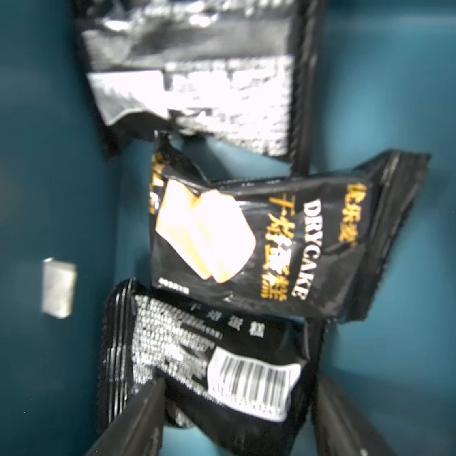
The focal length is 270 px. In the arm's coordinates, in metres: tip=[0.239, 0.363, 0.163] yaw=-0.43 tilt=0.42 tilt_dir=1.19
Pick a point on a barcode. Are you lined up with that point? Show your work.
Barcode: at (248, 384)
Where the gripper would land: (234, 397)
Gap right in the picture ~ 0.004 m
Gap up in the picture ~ 0.011 m
Picture right, in the arm's axes = (cos(yaw), sin(yaw)) = (cos(-0.43), sin(-0.43)) = (0.909, -0.417)
Picture up, in the arm's axes = (-sin(yaw), cos(yaw)) = (0.417, 0.909)
Move = gap right * picture right + gap up * picture up = 0.004 * (0.909, -0.417) + 0.011 * (0.417, 0.909) = (0.008, 0.008) m
Goal = tip + move = (0.239, 0.363) + (0.008, 0.008) = (0.247, 0.371) m
Length of the move = sqrt(0.008**2 + 0.008**2) = 0.011 m
Lined up (within 0.02 m)? 0.011 < 0.02, so yes
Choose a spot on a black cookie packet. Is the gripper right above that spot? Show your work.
Black cookie packet: at (280, 247)
Where the gripper would land: (234, 397)
Gap right in the picture ~ 0.013 m
Gap up in the picture ~ 0.050 m
Picture right, in the arm's axes = (cos(yaw), sin(yaw)) = (cos(-0.43), sin(-0.43)) = (0.909, -0.417)
Picture up, in the arm's axes = (-sin(yaw), cos(yaw)) = (0.417, 0.909)
Move = gap right * picture right + gap up * picture up = 0.013 * (0.909, -0.417) + 0.050 * (0.417, 0.909) = (0.033, 0.040) m
Goal = tip + move = (0.239, 0.363) + (0.033, 0.040) = (0.272, 0.403) m
Length of the move = sqrt(0.033**2 + 0.040**2) = 0.052 m
Lined up (within 0.02 m)? 0.052 >= 0.02, so no
